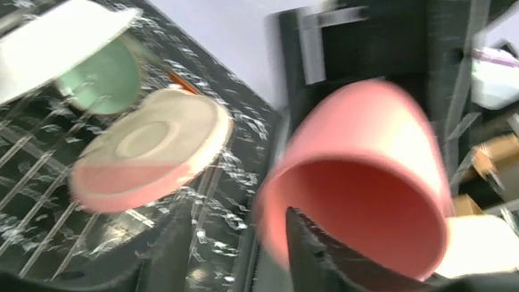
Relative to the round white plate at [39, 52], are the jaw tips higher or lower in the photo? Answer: lower
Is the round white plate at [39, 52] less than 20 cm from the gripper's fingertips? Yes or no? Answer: no
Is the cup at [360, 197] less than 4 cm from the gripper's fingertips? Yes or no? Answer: no
